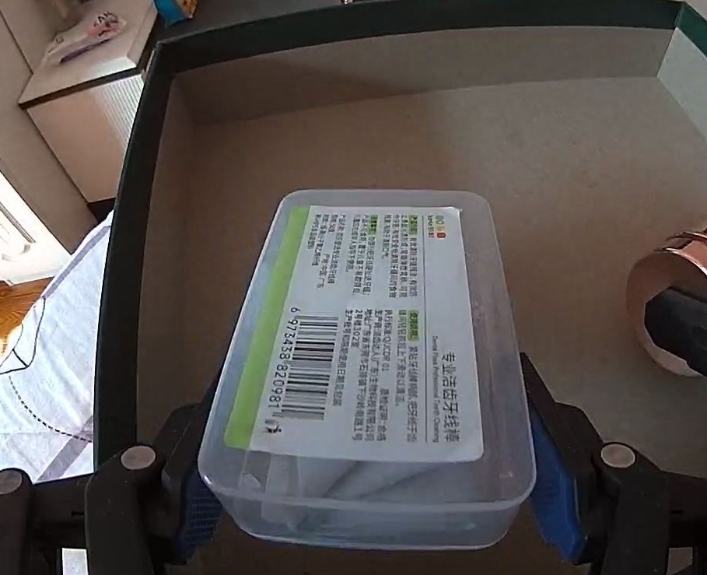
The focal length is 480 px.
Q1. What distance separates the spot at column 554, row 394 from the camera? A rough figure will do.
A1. 6 in

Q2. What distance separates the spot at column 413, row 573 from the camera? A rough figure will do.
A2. 5 in

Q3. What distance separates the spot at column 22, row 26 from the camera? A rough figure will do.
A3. 28 in

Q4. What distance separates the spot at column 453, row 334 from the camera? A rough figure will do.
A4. 4 in

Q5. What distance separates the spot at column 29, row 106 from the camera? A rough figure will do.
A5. 30 in

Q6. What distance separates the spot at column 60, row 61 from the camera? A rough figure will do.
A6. 30 in

